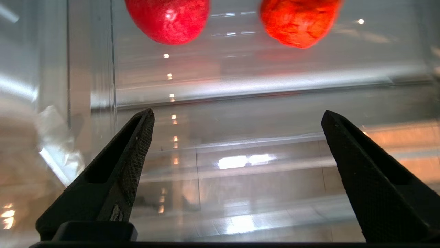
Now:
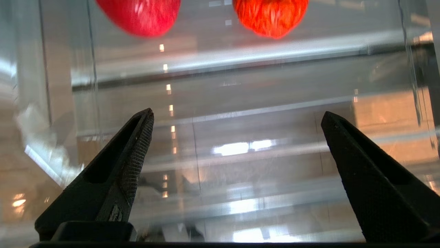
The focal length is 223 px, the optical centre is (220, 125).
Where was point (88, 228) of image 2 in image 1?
on the gripper
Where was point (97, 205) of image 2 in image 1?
on the gripper
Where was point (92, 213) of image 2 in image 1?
on the gripper
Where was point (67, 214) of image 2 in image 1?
on the gripper
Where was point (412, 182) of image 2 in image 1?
on the gripper
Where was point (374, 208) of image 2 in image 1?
on the gripper
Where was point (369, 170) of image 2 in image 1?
on the gripper
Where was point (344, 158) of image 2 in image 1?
on the gripper
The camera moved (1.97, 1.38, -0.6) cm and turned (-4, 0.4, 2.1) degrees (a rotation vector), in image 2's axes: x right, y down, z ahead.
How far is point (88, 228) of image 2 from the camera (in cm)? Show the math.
Match in image 1: it moves with the camera, so can't triangulate
Estimated depth ~ 5.8 cm
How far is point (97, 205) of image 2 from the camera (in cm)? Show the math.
Match in image 1: it moves with the camera, so can't triangulate
Estimated depth ~ 6.8 cm
